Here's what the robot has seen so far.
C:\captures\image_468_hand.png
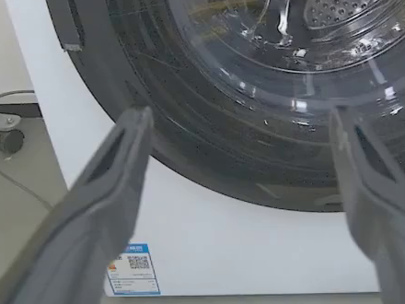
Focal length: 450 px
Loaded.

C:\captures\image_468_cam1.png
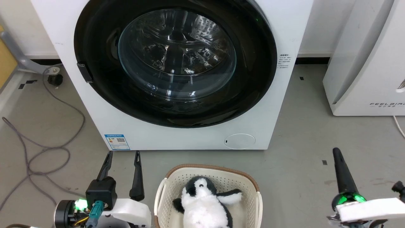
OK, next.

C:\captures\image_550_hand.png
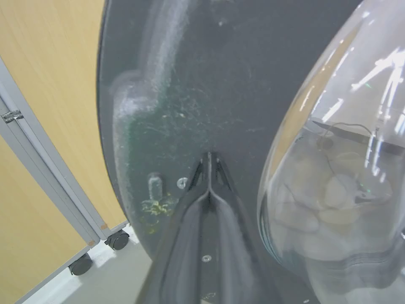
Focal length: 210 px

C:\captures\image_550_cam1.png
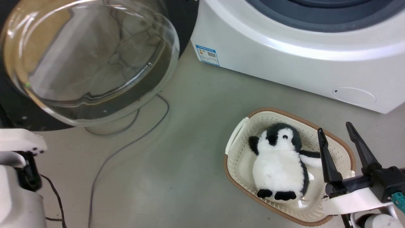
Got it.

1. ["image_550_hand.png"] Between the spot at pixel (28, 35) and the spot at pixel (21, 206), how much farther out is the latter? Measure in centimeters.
~12.0 centimetres.
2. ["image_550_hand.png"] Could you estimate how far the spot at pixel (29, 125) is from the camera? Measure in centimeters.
~43.3 centimetres.
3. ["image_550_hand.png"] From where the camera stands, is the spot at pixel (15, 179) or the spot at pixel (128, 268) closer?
The spot at pixel (15, 179).
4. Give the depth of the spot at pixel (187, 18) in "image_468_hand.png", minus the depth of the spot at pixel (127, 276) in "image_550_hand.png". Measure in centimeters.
-21.4 centimetres.
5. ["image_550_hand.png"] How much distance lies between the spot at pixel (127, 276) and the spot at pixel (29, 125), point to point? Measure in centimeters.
~50.4 centimetres.
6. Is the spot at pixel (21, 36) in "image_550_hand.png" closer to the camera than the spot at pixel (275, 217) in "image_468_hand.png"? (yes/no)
Yes.
